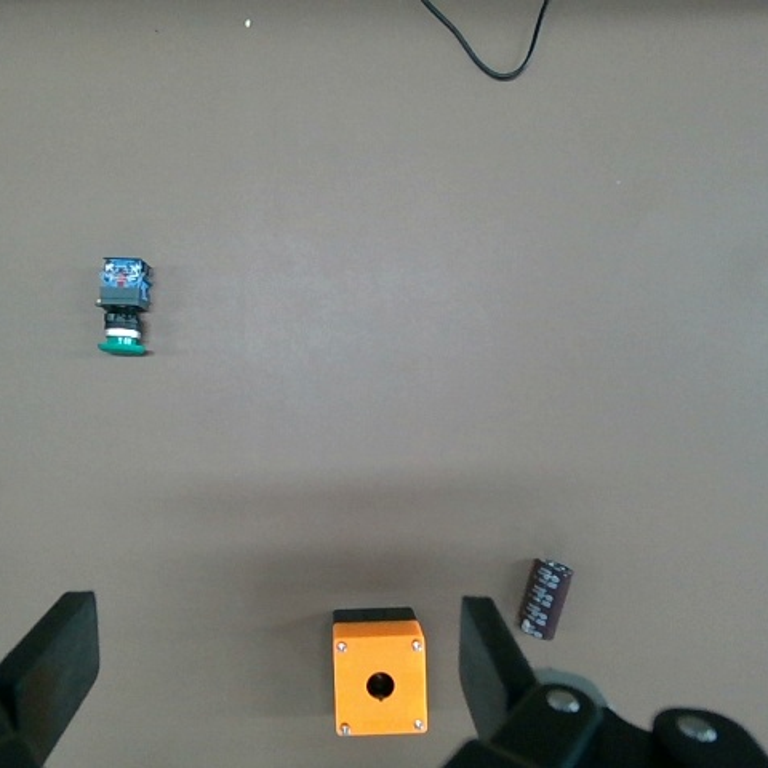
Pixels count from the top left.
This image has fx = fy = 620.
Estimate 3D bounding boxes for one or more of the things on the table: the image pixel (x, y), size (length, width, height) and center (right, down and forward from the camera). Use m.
orange box: [378, 655]; [0.083, 0.071, 0.061]; [-0.006, 0.235, 0.516] m

